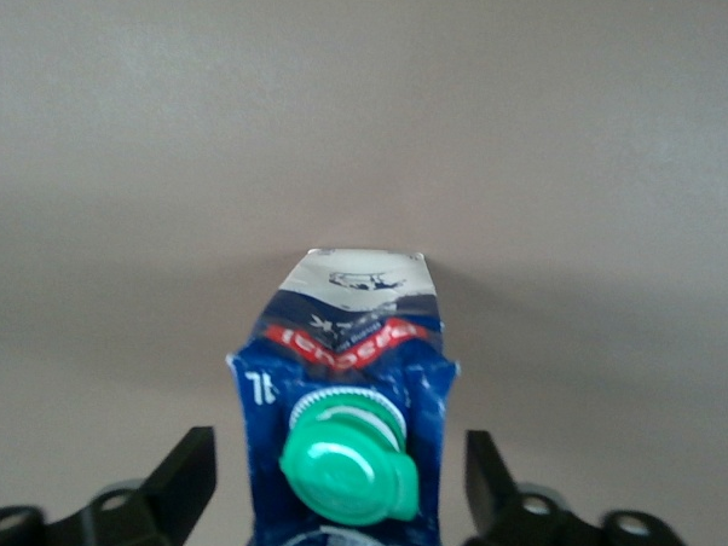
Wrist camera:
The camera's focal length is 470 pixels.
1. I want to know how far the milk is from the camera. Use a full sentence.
Measured from the camera, the milk is 5.9 in away.
